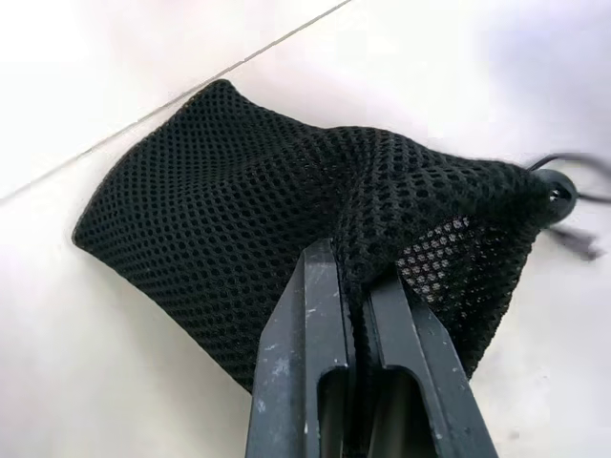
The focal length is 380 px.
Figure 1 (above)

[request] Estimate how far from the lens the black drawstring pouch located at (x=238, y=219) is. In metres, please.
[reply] 0.130 m
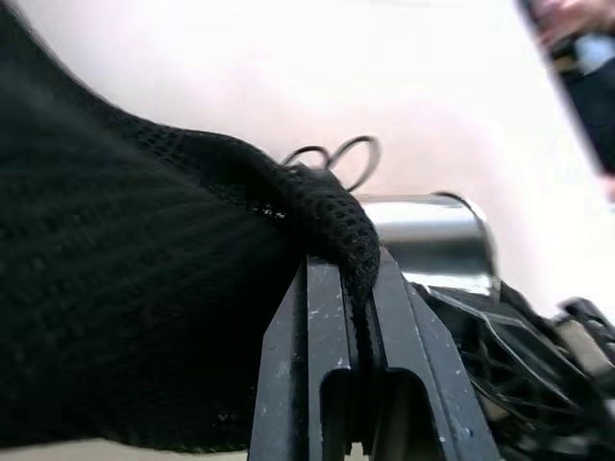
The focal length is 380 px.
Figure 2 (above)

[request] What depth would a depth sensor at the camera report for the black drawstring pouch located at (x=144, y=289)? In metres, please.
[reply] 0.070 m
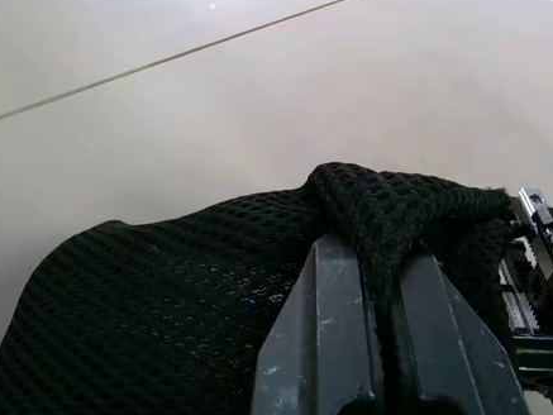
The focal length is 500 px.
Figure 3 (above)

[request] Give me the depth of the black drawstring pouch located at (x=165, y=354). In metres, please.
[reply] 0.097 m
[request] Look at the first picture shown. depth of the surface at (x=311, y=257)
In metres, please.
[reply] 0.075 m
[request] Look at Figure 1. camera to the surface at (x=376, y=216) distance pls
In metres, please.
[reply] 0.072 m
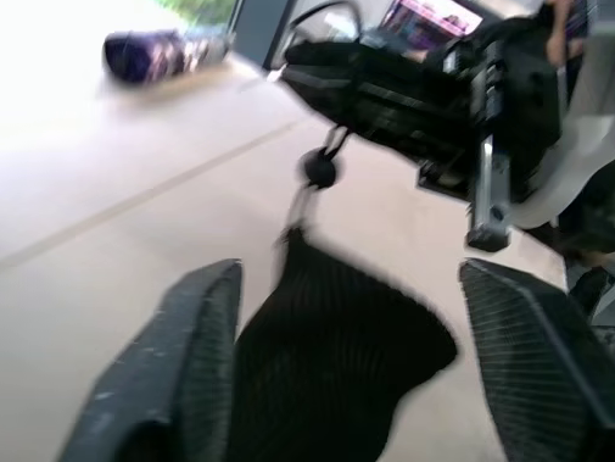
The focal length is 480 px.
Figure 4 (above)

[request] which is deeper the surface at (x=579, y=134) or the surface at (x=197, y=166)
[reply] The surface at (x=197, y=166)
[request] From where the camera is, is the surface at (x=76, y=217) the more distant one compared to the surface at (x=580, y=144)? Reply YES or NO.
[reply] YES
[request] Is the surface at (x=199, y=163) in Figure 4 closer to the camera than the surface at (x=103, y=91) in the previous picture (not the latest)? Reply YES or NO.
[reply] NO
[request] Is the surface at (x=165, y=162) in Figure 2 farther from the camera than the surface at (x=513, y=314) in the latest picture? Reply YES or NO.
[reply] YES
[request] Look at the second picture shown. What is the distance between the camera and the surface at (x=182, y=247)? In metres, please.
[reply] 0.078 m
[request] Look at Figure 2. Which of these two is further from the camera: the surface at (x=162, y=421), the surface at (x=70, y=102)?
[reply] The surface at (x=70, y=102)
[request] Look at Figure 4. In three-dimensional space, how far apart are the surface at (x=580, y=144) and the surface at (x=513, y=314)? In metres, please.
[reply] 0.103 m
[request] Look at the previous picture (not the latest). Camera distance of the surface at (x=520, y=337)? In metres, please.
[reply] 0.124 m
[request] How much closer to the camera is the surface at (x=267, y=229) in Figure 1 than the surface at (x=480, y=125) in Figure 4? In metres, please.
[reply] 0.044 m
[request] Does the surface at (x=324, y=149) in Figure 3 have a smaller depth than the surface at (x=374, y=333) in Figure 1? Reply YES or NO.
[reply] NO
